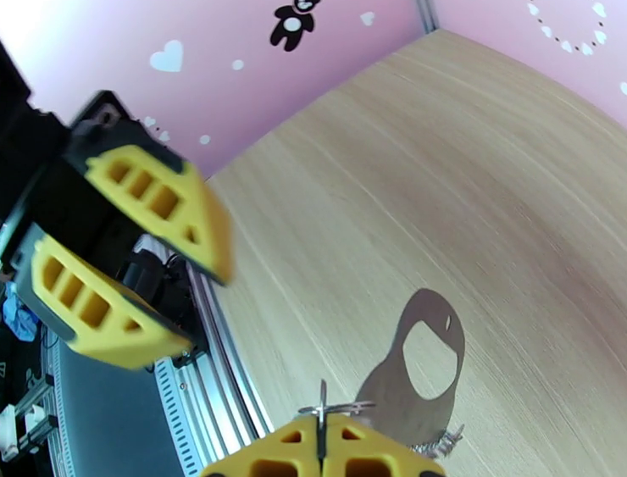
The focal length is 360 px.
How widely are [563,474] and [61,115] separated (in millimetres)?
946

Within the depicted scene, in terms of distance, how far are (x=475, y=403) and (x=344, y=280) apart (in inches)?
8.89

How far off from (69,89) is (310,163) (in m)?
0.500

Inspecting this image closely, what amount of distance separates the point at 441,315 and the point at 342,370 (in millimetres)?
130

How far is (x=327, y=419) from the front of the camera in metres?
0.082

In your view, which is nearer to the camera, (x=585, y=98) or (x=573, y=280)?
(x=573, y=280)

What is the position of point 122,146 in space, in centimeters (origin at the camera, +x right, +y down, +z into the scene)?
(-6.8, -3.3, 11.0)

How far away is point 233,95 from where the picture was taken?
0.687 meters

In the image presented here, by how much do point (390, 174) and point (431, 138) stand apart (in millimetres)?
94

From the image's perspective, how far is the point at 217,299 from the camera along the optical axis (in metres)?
0.525

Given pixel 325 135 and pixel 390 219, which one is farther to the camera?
pixel 325 135

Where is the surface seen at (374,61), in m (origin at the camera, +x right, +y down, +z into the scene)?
(0.146, -0.426, 0.767)

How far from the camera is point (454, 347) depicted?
354 mm

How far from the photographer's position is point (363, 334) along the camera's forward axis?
0.406 meters

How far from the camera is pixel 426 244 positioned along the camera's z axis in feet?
1.420

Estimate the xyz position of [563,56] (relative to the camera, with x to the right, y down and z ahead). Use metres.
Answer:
(0.434, -0.326, 0.427)

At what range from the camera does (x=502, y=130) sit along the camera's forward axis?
0.474 meters

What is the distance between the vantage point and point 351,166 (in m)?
0.555

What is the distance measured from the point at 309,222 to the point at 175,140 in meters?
0.377

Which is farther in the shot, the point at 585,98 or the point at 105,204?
the point at 585,98

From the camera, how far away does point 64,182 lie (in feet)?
0.381

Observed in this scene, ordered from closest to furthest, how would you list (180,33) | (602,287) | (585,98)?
(602,287) → (585,98) → (180,33)

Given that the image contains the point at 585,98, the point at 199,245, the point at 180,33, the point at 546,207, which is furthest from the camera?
the point at 180,33
